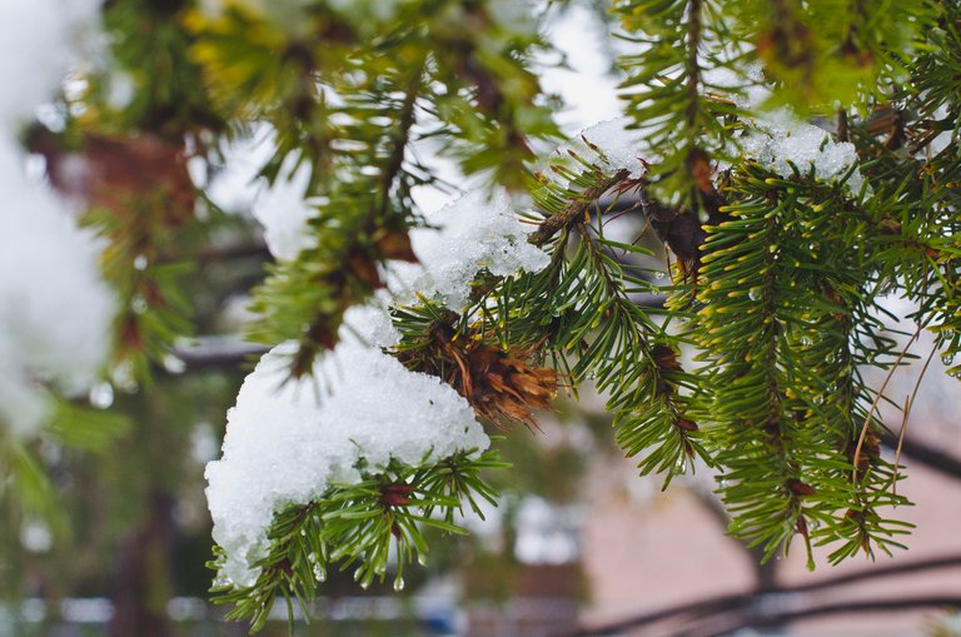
Prompt: Identify the one closer to the camera: the point at [602, 259] or the point at [827, 8].
Response: the point at [827, 8]

Prompt: Tell me the distance from the viewpoint to the point at [576, 323]. Roughly is fine.
Response: 442 millimeters

Prompt: Estimate the distance from the camera to the snow clump located at [324, 434]. Roughly is fine.
Response: 400 millimeters

Prompt: From this vantage point, how far off is the point at [728, 423]? Roughly is fine.
Response: 430 millimeters

